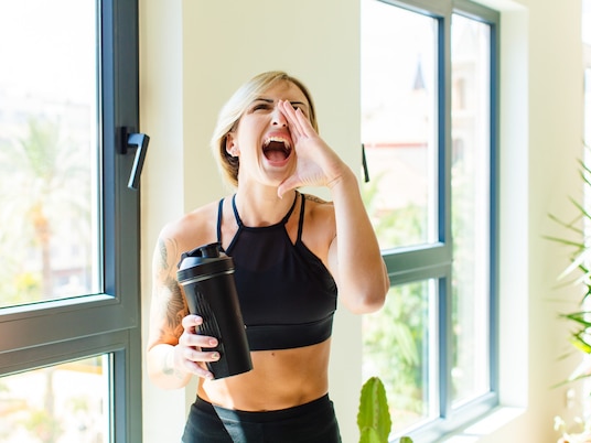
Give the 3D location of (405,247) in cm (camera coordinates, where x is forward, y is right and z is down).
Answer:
(325, 44, 10)

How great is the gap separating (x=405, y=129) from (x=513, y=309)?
45.3 inches

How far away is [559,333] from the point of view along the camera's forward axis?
166 inches

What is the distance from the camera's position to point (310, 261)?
5.26 feet

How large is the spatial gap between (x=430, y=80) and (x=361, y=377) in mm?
1415

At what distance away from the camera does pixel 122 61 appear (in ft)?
6.61

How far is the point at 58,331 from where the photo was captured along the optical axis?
185cm

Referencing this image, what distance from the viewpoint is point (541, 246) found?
13.1ft

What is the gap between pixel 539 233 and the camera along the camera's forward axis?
398 centimetres

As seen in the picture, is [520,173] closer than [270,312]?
No

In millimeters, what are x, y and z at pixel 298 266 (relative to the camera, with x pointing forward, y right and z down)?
(1590, 5, 88)

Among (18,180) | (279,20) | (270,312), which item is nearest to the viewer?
(270,312)

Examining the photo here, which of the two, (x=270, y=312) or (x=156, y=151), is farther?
(x=156, y=151)

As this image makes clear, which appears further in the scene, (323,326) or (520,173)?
(520,173)

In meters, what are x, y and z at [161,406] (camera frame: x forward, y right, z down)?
(2.06, -0.34, 0.47)

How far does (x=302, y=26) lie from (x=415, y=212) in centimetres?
123

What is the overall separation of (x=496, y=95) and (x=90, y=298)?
2.55m

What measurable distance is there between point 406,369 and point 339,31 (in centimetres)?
148

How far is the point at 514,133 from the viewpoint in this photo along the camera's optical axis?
12.7 ft

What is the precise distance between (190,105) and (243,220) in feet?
1.61

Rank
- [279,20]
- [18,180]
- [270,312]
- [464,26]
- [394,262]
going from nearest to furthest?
[270,312] → [18,180] → [279,20] → [394,262] → [464,26]

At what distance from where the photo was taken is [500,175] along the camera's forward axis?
12.9 feet

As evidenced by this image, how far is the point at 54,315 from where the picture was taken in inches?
72.3
